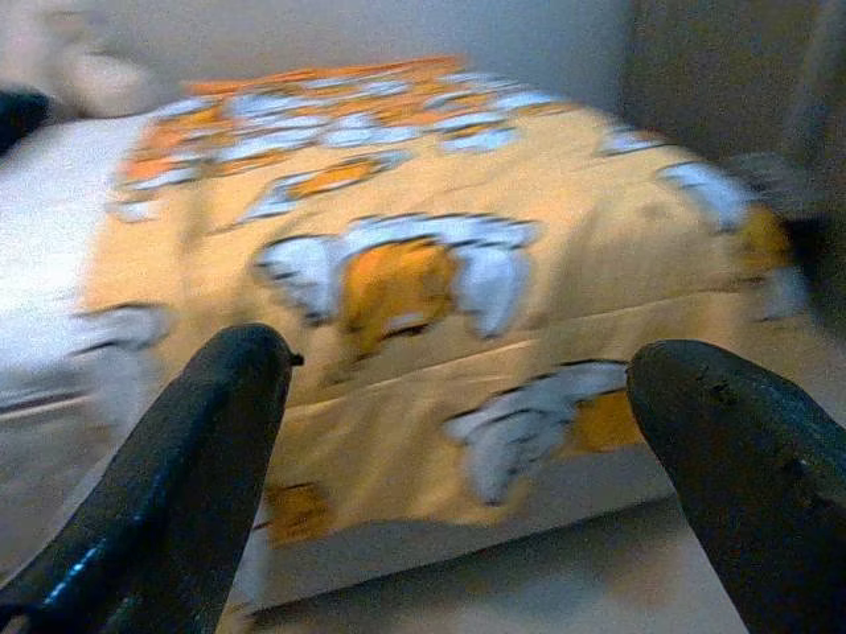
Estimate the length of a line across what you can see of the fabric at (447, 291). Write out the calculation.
Physical size ~ 70.7 cm
Endpoints: (171, 318), (747, 262)
Size in the image = sqrt((747 - 171)**2 + (318 - 262)**2) = 579 px
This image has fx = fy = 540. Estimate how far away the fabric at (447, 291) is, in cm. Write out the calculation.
Distance = focal length * physical size / size in the image = 540 * 70.7 / 579 = 65.9 cm
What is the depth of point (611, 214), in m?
0.655
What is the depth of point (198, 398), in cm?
7.2
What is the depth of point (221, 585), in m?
0.074
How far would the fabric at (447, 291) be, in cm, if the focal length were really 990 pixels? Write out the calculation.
Distance = focal length * physical size / size in the image = 990 * 70.7 / 579 = 120.9 cm
